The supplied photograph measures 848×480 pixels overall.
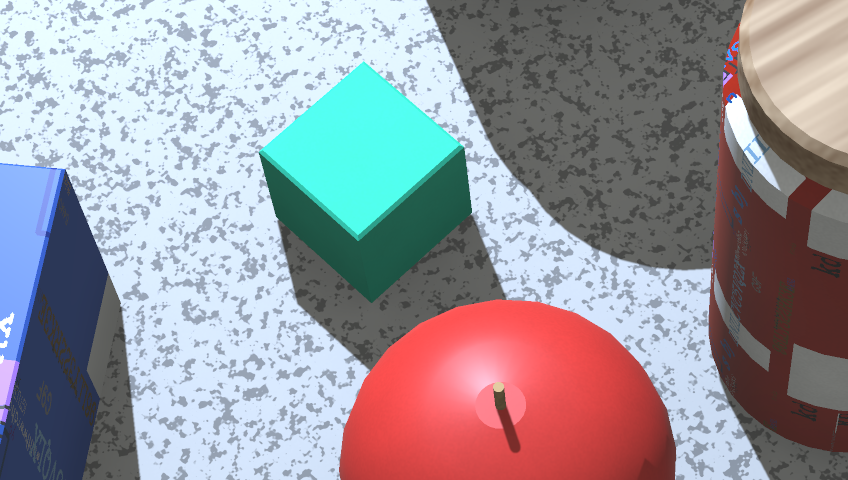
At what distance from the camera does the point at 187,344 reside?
666 millimetres

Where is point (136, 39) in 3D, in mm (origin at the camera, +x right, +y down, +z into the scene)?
(-82, -57, 711)

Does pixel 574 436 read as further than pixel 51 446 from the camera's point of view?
No

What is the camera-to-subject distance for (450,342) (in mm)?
583

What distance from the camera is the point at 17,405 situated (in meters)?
0.58

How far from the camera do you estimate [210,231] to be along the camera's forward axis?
68.1cm

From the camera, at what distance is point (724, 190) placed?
0.57 metres

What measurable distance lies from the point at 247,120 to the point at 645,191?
0.11 m

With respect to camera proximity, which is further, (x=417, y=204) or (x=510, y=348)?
(x=417, y=204)

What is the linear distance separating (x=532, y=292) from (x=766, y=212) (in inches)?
5.21

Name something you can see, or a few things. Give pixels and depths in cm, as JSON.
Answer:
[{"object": "cube", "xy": [367, 181], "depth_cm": 64.1}]

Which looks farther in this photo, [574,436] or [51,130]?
[51,130]

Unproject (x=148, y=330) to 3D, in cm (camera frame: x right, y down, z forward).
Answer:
(-7.4, 2.4, 66.8)

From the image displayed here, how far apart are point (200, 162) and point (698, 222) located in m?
0.14

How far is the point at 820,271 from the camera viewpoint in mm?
548

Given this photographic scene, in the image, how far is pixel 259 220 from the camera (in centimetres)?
68.1

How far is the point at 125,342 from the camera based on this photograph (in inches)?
26.27

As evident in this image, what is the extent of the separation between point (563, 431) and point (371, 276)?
104 mm
